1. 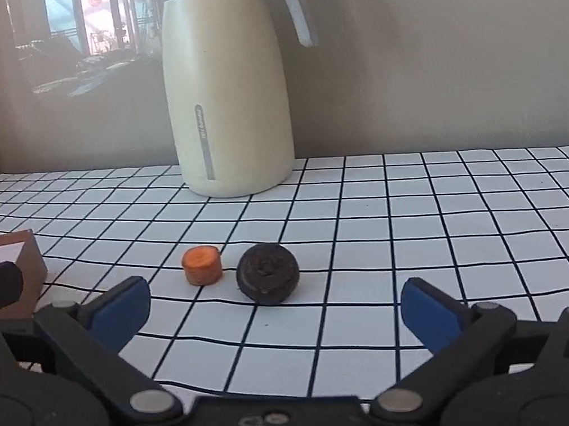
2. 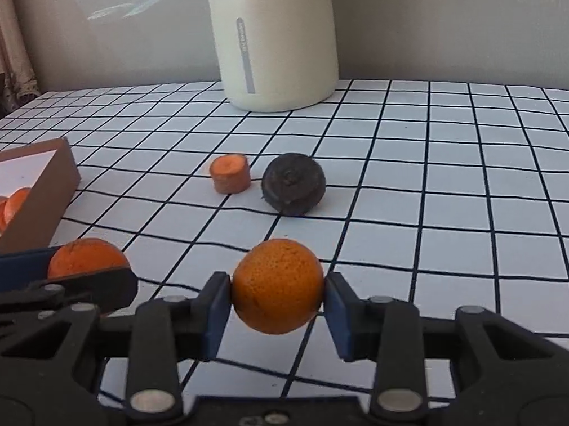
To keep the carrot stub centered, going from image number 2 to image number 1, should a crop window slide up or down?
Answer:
down
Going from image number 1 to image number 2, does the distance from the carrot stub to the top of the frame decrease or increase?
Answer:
decrease
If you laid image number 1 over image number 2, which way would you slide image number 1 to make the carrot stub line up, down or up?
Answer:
up
